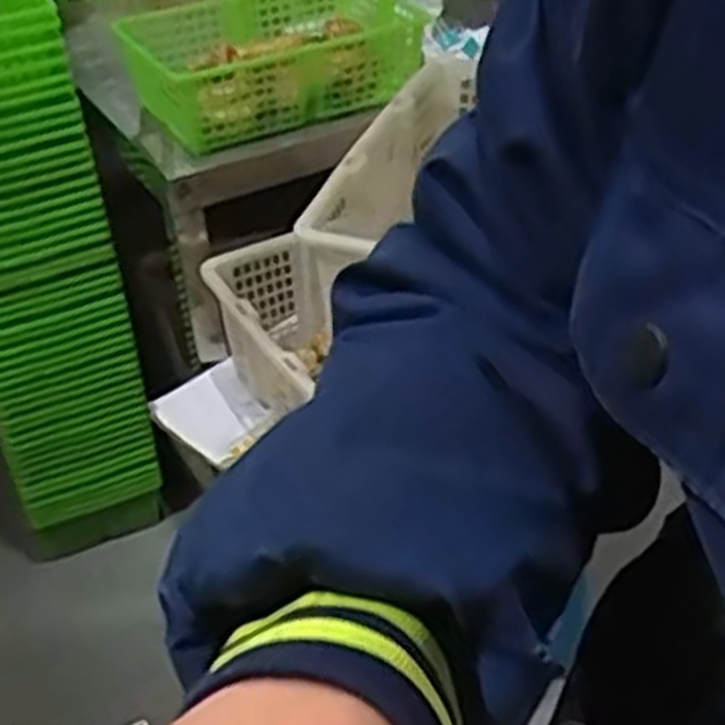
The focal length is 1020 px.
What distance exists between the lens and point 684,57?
0.225 meters

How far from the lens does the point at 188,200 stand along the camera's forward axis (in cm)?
116.2

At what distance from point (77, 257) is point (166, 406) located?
0.840 feet

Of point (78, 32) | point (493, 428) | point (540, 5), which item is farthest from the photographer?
point (78, 32)

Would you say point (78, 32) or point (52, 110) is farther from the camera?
point (78, 32)

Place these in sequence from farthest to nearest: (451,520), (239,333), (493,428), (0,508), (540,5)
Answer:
1. (0,508)
2. (239,333)
3. (540,5)
4. (493,428)
5. (451,520)

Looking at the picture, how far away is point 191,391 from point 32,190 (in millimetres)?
321

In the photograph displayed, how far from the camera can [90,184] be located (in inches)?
51.43

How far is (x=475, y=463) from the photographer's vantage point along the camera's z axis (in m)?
0.284

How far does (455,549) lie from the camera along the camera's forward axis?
0.256 m

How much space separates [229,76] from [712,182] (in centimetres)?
97.6

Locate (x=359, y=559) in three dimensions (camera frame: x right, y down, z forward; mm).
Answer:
(-1, 47, 244)

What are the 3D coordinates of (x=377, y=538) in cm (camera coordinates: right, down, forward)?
(0.4, 4.3, 24.9)

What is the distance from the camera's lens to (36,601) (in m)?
1.558

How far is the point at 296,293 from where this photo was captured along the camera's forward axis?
1.265m

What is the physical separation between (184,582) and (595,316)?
0.126 meters

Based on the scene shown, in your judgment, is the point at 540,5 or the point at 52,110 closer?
the point at 540,5

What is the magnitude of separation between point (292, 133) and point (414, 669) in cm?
104.0

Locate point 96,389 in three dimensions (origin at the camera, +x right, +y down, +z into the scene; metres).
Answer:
(-0.381, 0.038, 1.479)

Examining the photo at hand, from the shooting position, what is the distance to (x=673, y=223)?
228 mm

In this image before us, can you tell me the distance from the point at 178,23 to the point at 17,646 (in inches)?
36.06

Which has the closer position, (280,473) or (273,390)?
(280,473)

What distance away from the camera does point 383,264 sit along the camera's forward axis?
37.4cm
